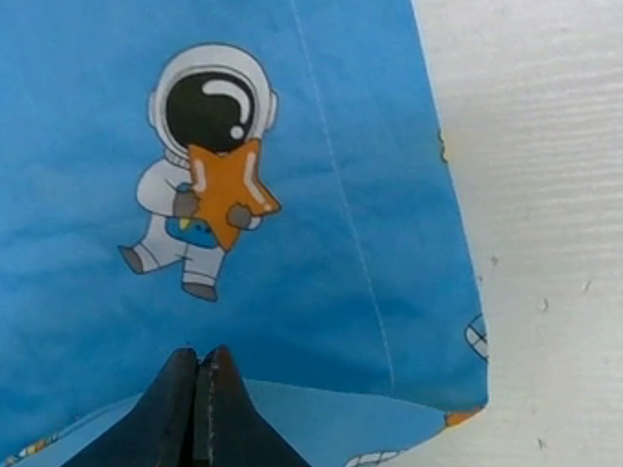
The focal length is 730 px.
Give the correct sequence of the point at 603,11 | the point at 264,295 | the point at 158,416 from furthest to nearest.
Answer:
the point at 264,295, the point at 603,11, the point at 158,416

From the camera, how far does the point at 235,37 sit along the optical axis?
20.6cm

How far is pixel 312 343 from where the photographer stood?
226 mm

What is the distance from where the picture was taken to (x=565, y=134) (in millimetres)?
198

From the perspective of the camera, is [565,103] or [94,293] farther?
[94,293]

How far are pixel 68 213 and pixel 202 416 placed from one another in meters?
0.15

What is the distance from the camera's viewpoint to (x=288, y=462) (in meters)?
0.09

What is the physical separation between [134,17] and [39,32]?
3.2 centimetres

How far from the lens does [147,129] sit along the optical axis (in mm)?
219

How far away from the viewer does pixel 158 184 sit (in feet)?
0.73

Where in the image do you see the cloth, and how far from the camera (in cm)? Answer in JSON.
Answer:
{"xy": [6, 154], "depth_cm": 22.8}

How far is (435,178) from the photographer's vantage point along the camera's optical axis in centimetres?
20.7

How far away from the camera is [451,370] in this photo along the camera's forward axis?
0.722 feet

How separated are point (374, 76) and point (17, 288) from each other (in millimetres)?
139

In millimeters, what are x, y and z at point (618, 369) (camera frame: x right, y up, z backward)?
(86, -38, -212)

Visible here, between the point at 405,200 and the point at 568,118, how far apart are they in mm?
47

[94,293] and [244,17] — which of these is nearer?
[244,17]

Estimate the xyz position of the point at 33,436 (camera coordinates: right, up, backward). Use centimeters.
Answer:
(-10.3, -7.6, -25.6)
